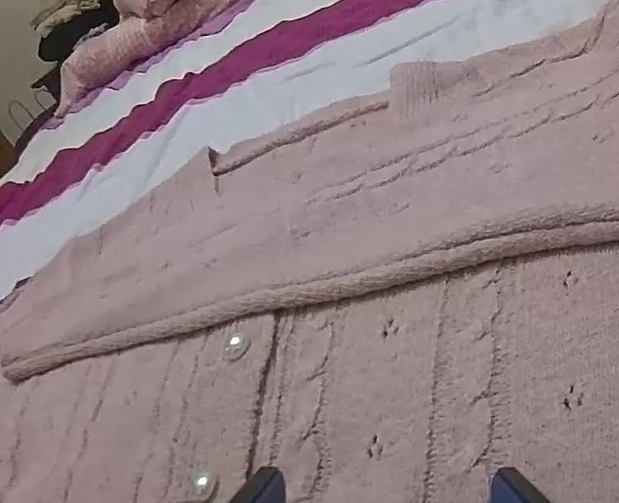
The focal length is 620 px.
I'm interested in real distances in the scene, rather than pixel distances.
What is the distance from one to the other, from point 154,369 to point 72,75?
1172mm

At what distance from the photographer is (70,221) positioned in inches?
22.74

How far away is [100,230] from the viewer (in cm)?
47.6

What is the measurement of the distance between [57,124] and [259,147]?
943 mm

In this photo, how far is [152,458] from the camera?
9.72 inches

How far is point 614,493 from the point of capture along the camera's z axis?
13.5cm

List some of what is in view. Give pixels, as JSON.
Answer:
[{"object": "pink cable-knit cardigan", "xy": [462, 334]}]

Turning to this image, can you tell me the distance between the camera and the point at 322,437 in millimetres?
212

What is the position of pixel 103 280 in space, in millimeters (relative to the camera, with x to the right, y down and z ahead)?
(-136, 17, 397)

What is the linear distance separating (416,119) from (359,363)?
160mm

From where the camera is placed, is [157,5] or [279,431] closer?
[279,431]

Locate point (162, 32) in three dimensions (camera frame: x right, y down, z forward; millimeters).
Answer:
(-301, -443, 1183)

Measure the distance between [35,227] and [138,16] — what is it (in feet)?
2.600

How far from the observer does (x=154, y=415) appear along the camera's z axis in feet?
0.882

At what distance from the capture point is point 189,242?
361mm

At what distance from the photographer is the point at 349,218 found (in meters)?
0.286

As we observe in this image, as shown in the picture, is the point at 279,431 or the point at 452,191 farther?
the point at 452,191

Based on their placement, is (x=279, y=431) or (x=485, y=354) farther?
(x=279, y=431)
